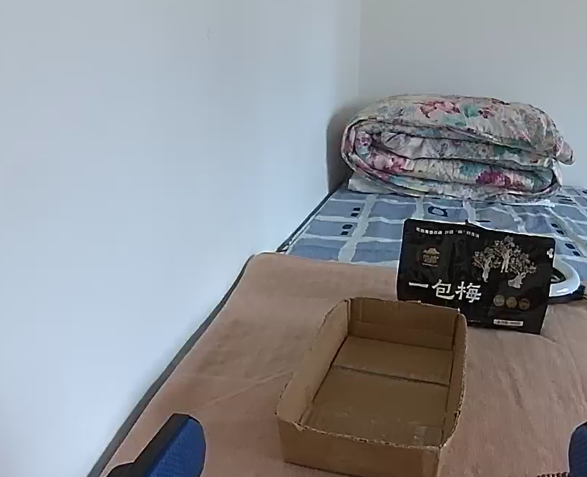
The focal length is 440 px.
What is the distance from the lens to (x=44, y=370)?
36.8 centimetres

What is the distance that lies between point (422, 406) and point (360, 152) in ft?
3.35

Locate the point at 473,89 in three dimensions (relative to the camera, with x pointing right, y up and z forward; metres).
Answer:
(0.715, 0.640, 1.659)

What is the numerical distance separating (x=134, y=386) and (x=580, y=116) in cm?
187.6

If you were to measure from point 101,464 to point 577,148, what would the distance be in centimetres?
195.2

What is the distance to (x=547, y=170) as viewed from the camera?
1.24 metres

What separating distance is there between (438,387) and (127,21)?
1.876 ft

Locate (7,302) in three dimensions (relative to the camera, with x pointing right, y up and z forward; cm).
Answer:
(-25.6, -4.5, 32.8)

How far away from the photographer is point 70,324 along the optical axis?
1.342 feet

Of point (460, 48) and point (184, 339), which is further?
point (460, 48)

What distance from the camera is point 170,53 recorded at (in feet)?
1.75

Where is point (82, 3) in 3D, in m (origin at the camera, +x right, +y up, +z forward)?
(-0.224, 0.240, 0.366)

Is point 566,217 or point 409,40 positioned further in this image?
point 409,40

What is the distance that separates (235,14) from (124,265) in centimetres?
45.8

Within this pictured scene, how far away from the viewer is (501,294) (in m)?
0.61

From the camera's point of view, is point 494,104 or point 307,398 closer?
point 307,398

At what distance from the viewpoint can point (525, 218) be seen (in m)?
1.18

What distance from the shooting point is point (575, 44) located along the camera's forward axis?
1446mm

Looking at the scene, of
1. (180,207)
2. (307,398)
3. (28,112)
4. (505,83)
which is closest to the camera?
(28,112)

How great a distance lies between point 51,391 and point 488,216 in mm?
1158

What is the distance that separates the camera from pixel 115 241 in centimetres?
48.1

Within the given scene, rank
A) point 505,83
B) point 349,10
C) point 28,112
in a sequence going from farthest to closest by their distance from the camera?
point 505,83
point 349,10
point 28,112

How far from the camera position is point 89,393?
429mm
